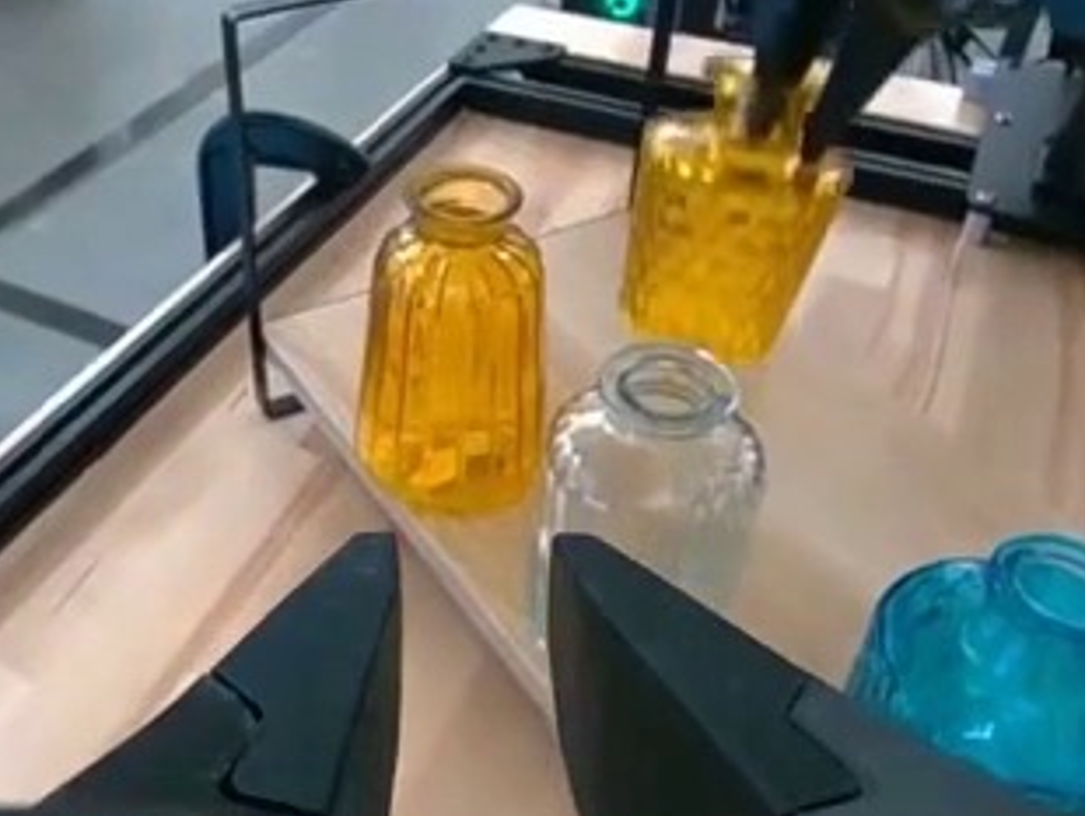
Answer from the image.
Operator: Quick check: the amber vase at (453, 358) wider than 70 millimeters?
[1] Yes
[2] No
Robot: 2
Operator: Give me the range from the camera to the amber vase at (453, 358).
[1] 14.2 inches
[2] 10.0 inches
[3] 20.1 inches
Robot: 1
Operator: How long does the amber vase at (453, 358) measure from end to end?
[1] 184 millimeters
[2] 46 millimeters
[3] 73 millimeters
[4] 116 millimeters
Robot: 4
